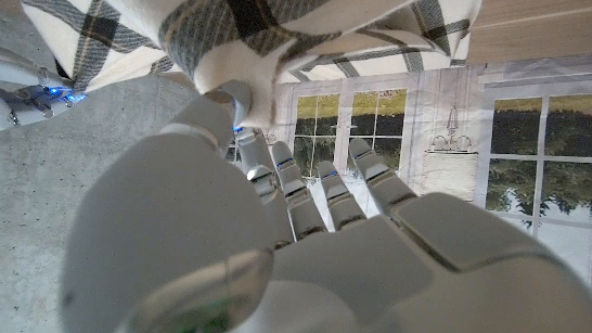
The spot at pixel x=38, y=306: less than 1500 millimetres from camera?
Yes
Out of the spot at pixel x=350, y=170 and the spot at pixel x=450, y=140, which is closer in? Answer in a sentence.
The spot at pixel x=450, y=140 is closer to the camera.
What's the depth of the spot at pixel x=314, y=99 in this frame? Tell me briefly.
Depth: 827 millimetres.
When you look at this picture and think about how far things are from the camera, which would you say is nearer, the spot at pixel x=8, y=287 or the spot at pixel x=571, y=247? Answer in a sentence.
The spot at pixel x=571, y=247 is nearer.
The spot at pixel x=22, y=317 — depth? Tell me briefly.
629 millimetres or so.
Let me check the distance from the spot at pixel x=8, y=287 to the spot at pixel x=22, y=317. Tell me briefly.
About 94 millimetres, straight-line.
